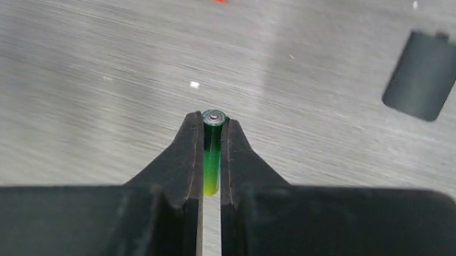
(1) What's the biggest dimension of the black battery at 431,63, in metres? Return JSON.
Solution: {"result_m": 0.060}
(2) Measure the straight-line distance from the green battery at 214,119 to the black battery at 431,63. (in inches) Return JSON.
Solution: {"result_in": 7.4}
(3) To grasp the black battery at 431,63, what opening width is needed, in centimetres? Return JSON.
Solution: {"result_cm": 3.9}
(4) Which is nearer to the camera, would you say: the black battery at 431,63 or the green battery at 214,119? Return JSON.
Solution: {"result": "green battery"}
